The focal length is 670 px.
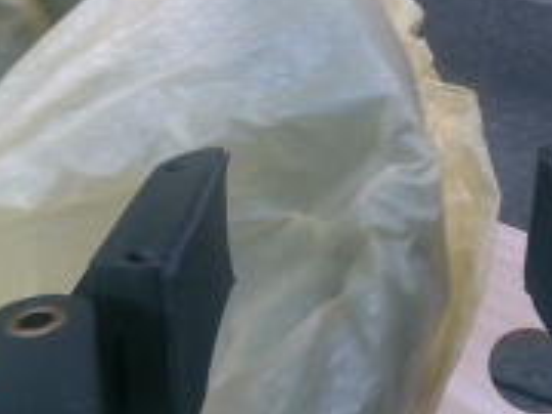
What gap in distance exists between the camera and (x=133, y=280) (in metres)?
0.07

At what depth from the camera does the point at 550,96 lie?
1320 millimetres

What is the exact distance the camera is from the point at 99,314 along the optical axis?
70 mm

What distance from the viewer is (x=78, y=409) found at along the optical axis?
2.21 inches

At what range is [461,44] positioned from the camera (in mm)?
1451

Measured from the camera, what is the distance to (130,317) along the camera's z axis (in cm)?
7.1

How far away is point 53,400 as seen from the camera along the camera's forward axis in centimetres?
5.7

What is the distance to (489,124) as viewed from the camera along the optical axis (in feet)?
4.27
